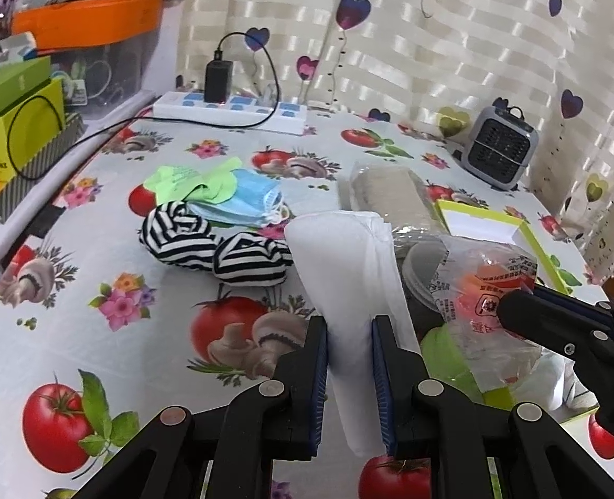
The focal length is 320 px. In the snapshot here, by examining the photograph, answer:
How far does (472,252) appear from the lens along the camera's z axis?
12.4 centimetres

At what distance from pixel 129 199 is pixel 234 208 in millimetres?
129

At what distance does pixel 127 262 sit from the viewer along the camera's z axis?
0.853 ft

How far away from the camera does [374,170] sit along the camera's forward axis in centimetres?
32.7

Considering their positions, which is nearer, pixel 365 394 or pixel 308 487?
pixel 365 394

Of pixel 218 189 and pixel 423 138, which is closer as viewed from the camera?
pixel 218 189

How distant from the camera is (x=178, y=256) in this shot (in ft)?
0.82

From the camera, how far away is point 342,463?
17.7 centimetres

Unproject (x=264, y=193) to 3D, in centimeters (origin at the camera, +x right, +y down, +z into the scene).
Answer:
(-4.0, -5.3, 30.0)

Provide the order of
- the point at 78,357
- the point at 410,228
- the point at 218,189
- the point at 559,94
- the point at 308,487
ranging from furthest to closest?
1. the point at 559,94
2. the point at 218,189
3. the point at 410,228
4. the point at 78,357
5. the point at 308,487

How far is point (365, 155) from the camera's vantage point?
485mm

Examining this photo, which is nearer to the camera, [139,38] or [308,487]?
[308,487]

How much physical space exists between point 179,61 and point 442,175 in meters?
0.55

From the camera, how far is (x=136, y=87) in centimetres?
54.1

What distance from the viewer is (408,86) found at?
53.9 cm

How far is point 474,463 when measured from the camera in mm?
48

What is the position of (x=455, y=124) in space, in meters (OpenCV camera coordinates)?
(0.307, -0.264, 0.590)

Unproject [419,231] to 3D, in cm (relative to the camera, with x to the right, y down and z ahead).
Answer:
(9.3, -1.5, 25.8)

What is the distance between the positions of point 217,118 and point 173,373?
1.294ft

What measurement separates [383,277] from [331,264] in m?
0.02

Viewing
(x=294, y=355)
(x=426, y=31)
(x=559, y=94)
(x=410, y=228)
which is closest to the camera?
(x=294, y=355)

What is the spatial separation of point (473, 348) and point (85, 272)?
0.30m

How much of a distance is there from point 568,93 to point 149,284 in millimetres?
805
